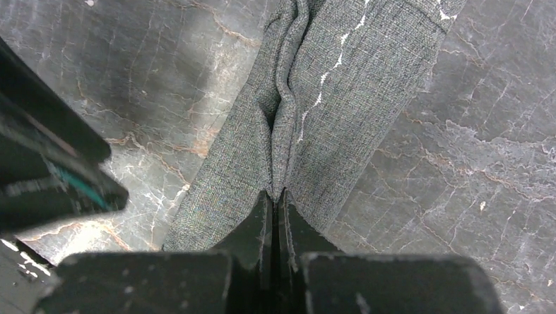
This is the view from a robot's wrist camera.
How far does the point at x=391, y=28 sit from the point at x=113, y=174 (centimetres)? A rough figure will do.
19 centimetres
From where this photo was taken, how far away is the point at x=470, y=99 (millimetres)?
180 millimetres
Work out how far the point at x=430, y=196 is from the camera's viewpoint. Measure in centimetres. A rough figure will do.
19 centimetres
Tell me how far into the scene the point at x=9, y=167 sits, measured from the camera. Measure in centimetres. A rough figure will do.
11 centimetres
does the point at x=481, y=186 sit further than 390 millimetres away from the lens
Nope
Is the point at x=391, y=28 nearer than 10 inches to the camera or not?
Yep
